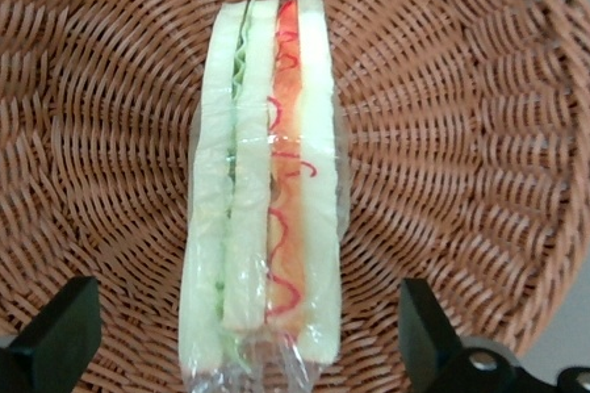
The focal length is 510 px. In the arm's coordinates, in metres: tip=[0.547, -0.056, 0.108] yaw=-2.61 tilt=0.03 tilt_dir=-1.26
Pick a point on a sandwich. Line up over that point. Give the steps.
Sandwich: pixel (262, 221)
Going straight down, the gripper lands at: (253, 285)
Error right in the image ≈ 0.003 m
Error up in the image ≈ 0.021 m
Image right, in the arm's axes = (cos(yaw), sin(yaw)) = (cos(-2.61), sin(-2.61)) = (-0.862, -0.507)
Image up, in the arm's axes = (-sin(yaw), cos(yaw)) = (0.507, -0.862)
Move = error right × image right + error up × image up = 0.003 × (-0.862, -0.507) + 0.021 × (0.507, -0.862) = (0.008, -0.020) m
Goal = tip + move = (0.547, -0.056) + (0.008, -0.020) = (0.555, -0.076) m
Distance to move = √(0.008² + (-0.020)²) = 0.022 m
Lined up already (within 0.02 m)? 0.022 ≥ 0.02, so no
